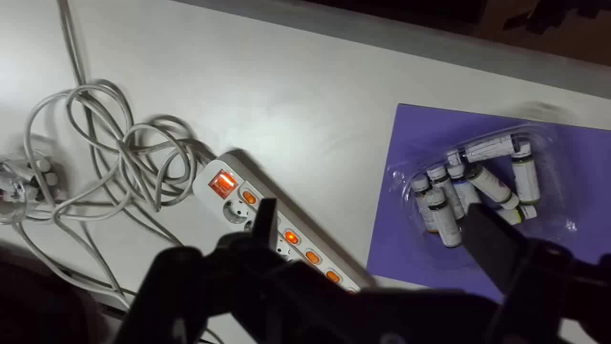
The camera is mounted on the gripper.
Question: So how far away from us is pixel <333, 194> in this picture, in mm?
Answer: It's about 512 mm away.

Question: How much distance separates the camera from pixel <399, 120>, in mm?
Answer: It's roughly 461 mm from the lens.

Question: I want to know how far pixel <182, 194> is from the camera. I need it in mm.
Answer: 518 mm or so.

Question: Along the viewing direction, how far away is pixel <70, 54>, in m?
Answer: About 0.521 m from the camera.

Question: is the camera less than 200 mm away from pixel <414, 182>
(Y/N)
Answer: N

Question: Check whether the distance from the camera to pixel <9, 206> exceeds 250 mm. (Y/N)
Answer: Y

